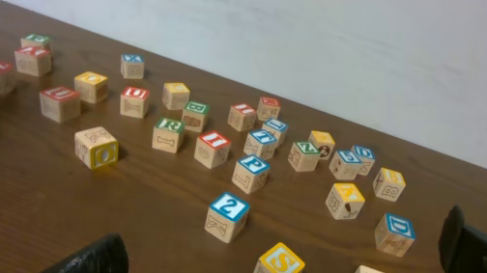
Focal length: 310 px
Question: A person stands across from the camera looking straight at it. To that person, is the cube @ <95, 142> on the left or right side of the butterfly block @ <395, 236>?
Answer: right

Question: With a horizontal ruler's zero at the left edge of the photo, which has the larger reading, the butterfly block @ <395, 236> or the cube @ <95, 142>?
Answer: the butterfly block

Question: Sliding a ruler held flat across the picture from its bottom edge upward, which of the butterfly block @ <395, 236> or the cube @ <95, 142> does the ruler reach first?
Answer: the butterfly block

